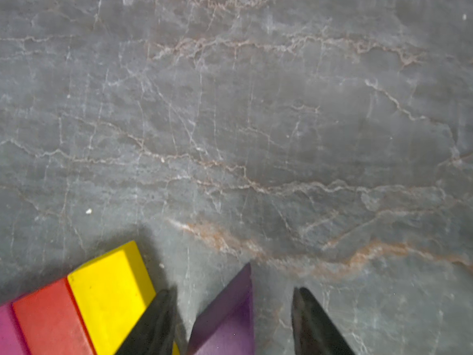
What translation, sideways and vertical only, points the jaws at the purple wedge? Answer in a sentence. Pointing the fingers straight at the purple wedge calls for a shift of 0.4 centimeters left and 2.8 centimeters down.
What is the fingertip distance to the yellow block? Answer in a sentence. The yellow block is located 7.0 centimeters from the end effector's fingertips.
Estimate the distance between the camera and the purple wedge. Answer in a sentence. The camera sees the purple wedge at a depth of 11.2 centimeters.
